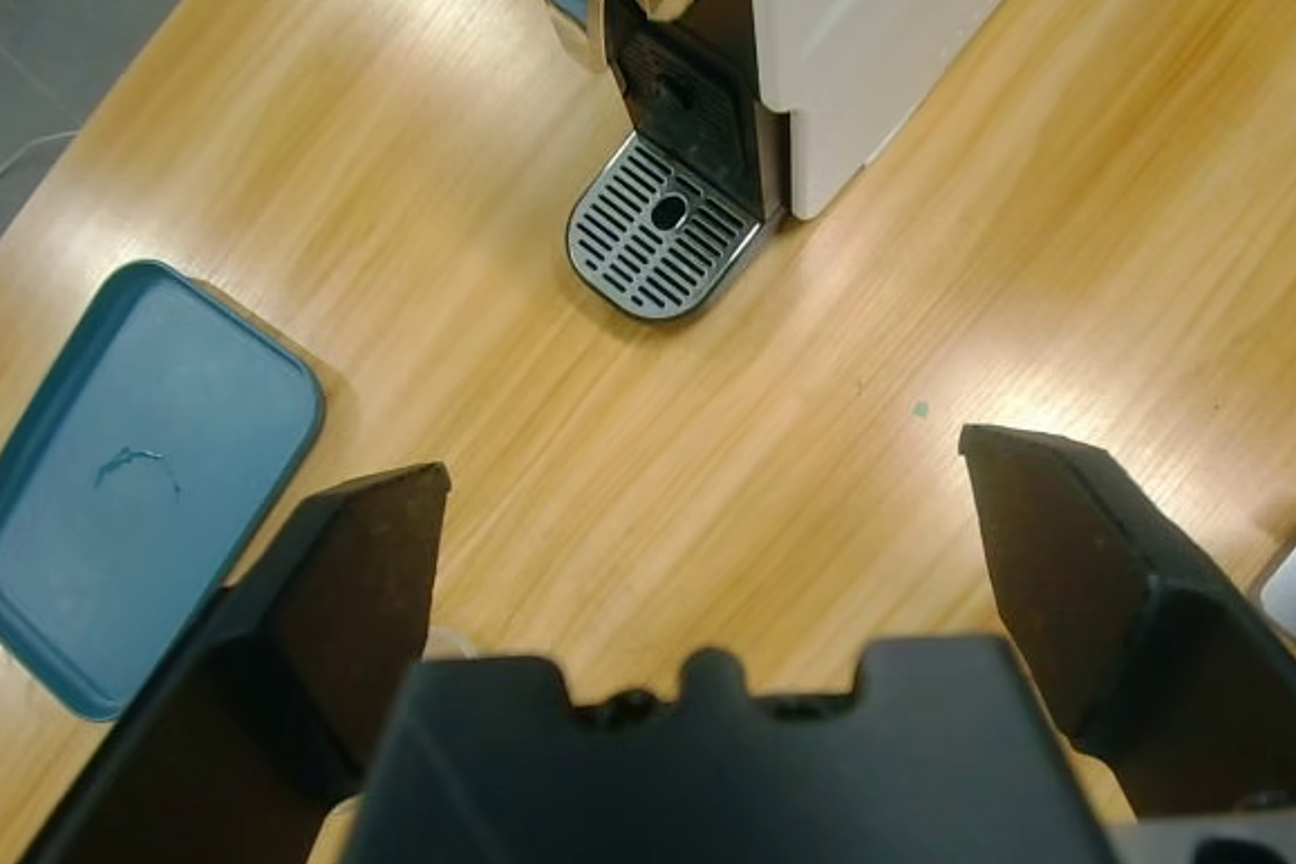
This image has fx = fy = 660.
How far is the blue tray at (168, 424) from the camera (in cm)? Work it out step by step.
True span ≈ 24.1 cm
Opposite edges: (15, 656), (238, 315)
Apparent span = √((238 − 15)² + (656 − 315)²) = 407 px
Depth = focal length × true span / apparent span = 660 × 24.1 / 407 = 39.1 cm
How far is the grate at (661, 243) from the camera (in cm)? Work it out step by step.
True span ≈ 8.2 cm
Opposite edges: (589, 191), (717, 285)
Apparent span = √((717 − 589)² + (285 − 191)²) = 159 px
Depth = focal length × true span / apparent span = 660 × 8.2 / 159 = 34.0 cm
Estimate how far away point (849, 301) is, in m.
0.340
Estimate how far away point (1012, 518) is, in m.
0.107
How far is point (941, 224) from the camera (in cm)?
33.6
